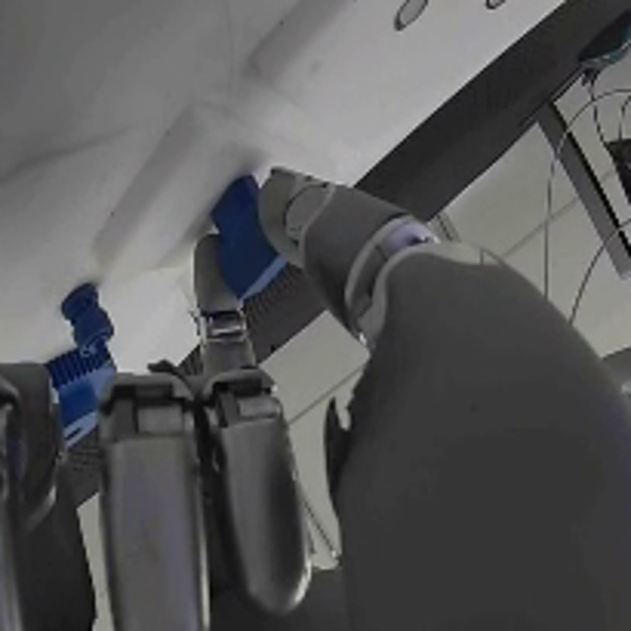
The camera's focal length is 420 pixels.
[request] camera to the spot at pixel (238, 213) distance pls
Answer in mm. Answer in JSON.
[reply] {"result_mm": 136}
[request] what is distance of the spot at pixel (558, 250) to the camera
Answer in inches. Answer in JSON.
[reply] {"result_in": 47.9}
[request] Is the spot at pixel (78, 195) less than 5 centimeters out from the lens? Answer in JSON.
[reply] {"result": false}
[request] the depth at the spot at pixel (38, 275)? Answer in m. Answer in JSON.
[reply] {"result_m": 0.104}
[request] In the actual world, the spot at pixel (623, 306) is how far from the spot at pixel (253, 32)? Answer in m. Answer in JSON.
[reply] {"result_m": 1.576}
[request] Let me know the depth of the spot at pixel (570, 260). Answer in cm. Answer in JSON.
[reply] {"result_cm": 119.7}
